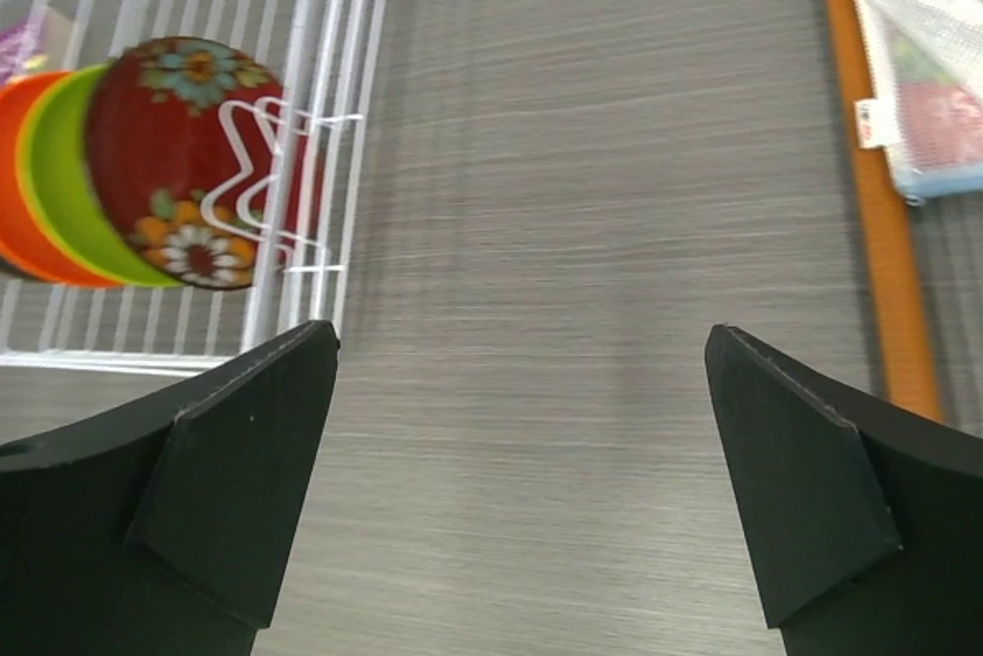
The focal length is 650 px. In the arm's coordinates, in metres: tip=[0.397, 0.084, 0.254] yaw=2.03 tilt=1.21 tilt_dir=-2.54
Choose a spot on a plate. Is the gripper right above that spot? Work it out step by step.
Plate: at (53, 182)
Spot straight below the gripper: (662, 414)
Offset right in the picture ≈ -0.332 m
Offset up in the picture ≈ 0.129 m
Picture right, in the arm's axes = (cos(yaw), sin(yaw)) = (cos(2.03), sin(2.03)) = (-0.443, 0.896)
Picture up, in the arm's axes = (-sin(yaw), cos(yaw)) = (-0.896, -0.443)
Move = offset right × picture right + offset up × picture up = -0.332 × (-0.443, 0.896) + 0.129 × (-0.896, -0.443) = (0.031, -0.355) m
New position = tip + move = (0.397, 0.084) + (0.031, -0.355) = (0.428, -0.271) m
Distance to move = √(0.031² + (-0.355)²) = 0.356 m
Lined up (within 0.02 m)? 0.356 ≥ 0.02, so no
